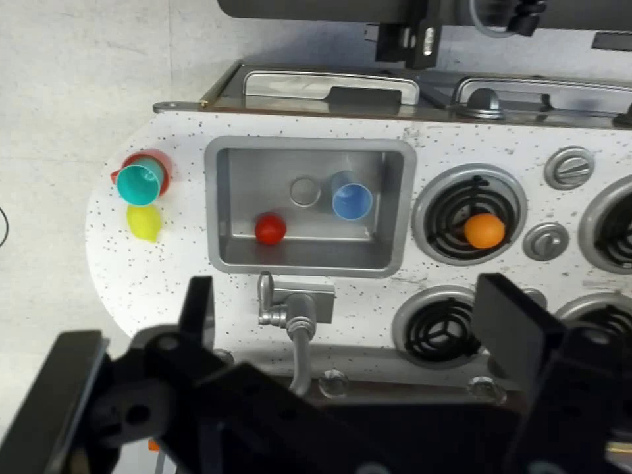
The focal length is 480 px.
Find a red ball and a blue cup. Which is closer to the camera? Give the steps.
Red ball: pixel (271, 229), depth ≈ 64.7 cm
Blue cup: pixel (350, 193), depth ≈ 58.3 cm
Comparison: 58.3 < 64.7
Closer to the camera: blue cup
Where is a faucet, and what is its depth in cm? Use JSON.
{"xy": [291, 315], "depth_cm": 57.3}
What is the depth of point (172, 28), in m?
1.04
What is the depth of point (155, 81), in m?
1.08
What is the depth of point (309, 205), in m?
0.66
